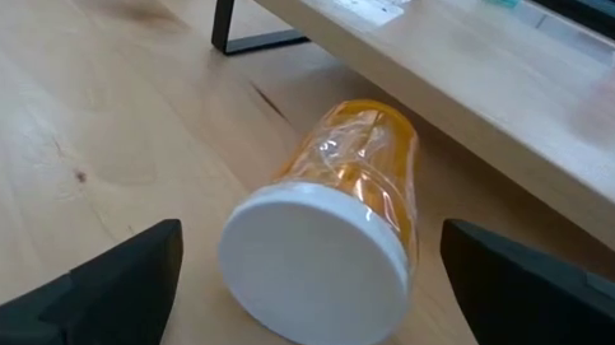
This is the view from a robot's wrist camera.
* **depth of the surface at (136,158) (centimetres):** 14.0
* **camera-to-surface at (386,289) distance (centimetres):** 8.8
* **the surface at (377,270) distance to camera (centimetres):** 8.6
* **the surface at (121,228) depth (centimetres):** 11.9
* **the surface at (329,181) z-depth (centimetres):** 9.2
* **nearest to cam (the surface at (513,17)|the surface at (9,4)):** surface at (9,4)
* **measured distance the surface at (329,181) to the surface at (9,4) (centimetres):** 19.1
